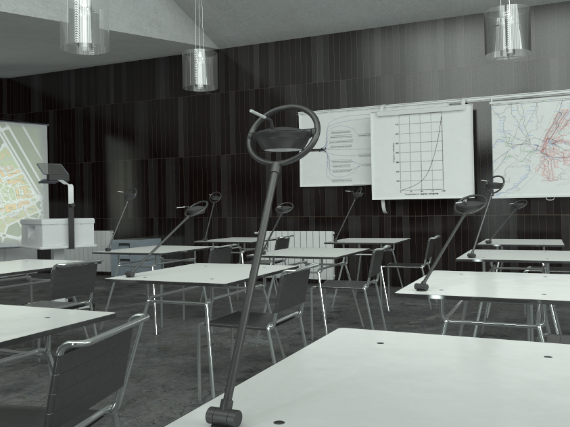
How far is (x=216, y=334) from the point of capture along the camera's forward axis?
4761mm

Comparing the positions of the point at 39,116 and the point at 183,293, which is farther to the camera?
the point at 39,116

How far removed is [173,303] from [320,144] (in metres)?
5.04

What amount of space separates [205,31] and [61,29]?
12.2ft

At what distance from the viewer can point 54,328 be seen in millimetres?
1739

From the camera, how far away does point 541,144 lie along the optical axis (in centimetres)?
664

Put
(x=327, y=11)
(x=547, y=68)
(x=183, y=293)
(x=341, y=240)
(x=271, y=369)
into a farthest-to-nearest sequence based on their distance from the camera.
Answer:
(x=327, y=11) > (x=547, y=68) > (x=341, y=240) > (x=183, y=293) > (x=271, y=369)

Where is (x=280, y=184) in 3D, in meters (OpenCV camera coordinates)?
(-0.06, -0.39, 8.02)

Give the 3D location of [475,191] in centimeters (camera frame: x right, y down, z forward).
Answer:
(223, -26, 704)

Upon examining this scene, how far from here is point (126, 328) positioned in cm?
156

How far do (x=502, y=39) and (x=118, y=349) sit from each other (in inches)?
168

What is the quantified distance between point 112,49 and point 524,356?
732 cm

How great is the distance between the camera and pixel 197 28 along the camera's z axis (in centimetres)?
791

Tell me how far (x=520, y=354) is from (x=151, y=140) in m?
8.01

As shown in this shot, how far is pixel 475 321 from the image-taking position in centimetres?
238

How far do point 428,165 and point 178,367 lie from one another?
14.1 ft

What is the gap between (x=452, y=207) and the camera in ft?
23.4

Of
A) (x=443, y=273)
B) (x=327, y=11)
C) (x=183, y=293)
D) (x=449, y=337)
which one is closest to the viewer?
(x=449, y=337)

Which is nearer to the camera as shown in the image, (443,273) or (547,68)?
(443,273)

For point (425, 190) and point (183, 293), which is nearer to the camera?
point (183, 293)

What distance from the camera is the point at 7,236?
329 inches

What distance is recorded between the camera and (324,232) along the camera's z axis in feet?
25.2

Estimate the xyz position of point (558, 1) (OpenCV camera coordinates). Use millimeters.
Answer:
(3069, -2384, 6701)
